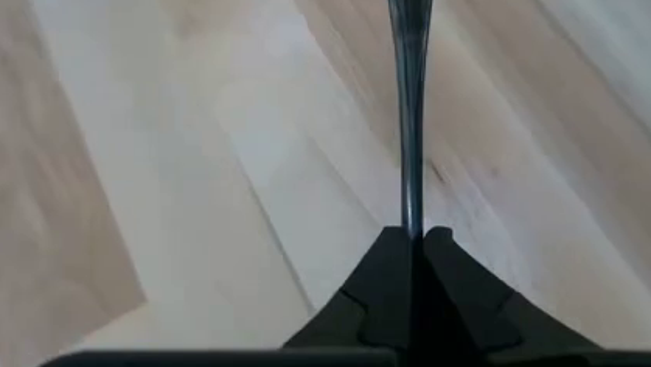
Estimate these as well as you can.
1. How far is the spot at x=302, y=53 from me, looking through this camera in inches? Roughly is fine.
7
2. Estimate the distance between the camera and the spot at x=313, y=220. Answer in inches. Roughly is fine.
6
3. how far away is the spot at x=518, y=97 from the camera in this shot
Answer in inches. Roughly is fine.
6
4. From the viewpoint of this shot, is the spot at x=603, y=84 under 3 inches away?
No.
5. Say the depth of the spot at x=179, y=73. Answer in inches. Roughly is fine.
7
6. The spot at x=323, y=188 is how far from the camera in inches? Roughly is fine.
6
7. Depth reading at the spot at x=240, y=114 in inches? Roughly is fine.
7
